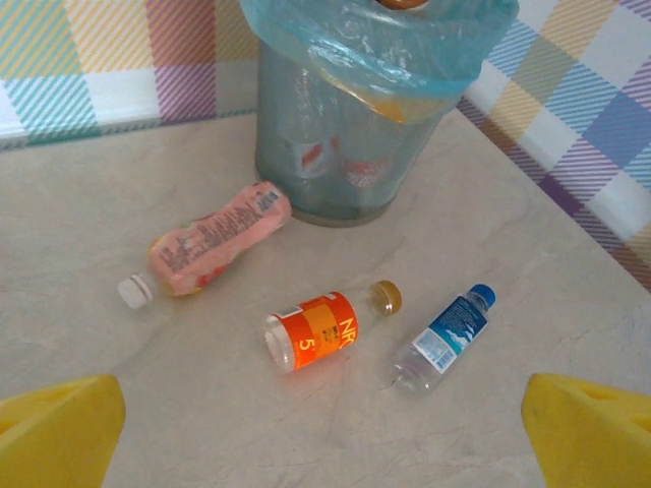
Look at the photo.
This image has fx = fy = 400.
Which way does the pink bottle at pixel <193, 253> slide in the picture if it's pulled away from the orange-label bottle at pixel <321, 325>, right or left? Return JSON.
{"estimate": "left"}

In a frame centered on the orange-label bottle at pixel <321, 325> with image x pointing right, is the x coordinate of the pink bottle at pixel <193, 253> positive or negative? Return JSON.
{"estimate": "negative"}

